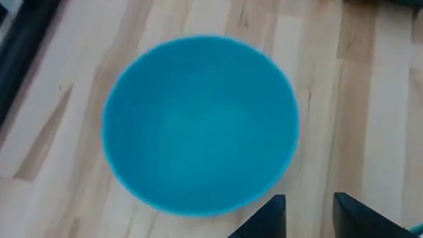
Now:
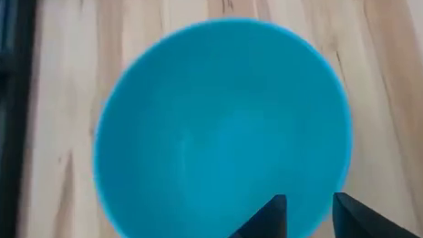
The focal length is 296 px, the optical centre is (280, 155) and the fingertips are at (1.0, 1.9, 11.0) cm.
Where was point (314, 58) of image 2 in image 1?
[284, 86]
